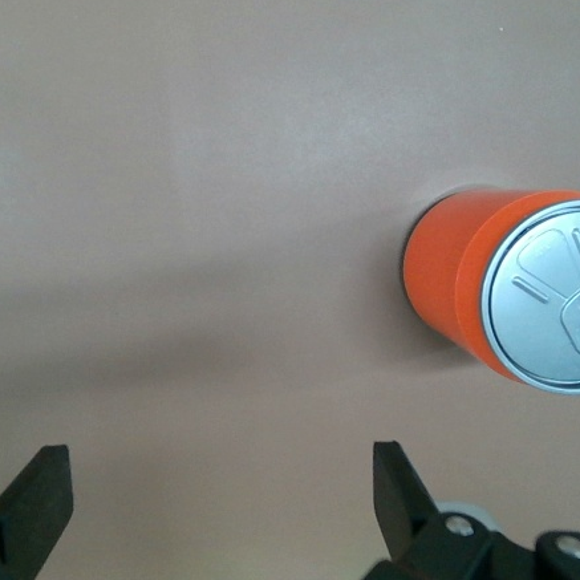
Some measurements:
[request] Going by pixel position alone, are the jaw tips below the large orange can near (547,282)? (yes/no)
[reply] yes
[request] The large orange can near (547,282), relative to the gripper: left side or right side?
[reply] right
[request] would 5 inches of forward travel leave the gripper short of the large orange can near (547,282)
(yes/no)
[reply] yes
